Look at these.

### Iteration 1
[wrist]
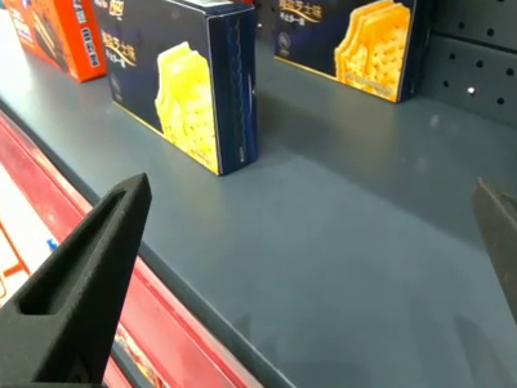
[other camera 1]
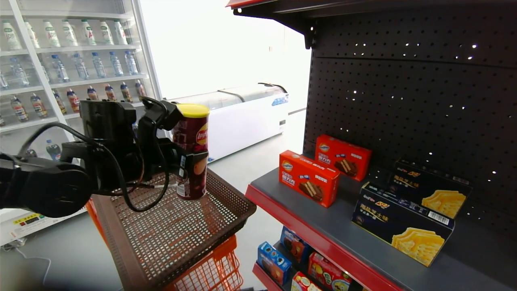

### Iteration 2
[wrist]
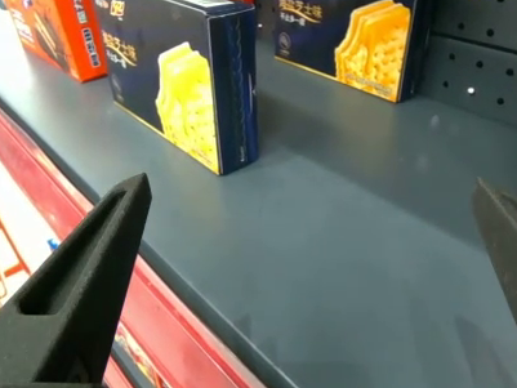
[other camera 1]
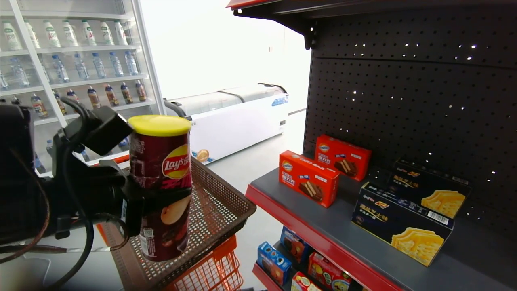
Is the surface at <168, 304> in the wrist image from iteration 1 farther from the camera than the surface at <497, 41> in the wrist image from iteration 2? No
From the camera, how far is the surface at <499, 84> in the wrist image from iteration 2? About 29.0 centimetres
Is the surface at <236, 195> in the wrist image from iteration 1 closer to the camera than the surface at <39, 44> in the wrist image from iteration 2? Yes
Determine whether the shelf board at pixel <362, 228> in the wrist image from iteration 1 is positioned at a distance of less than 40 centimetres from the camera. Yes
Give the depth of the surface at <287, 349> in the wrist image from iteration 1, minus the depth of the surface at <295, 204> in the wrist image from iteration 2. -6.7 centimetres
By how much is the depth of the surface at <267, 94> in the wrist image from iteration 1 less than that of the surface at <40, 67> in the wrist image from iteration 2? 6.7 centimetres
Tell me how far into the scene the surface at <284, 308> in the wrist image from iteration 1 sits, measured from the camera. About 18.7 centimetres
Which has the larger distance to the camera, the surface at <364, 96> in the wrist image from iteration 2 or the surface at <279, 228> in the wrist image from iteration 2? The surface at <364, 96> in the wrist image from iteration 2
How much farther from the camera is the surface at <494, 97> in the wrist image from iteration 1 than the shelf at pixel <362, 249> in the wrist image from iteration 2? 8.7 centimetres
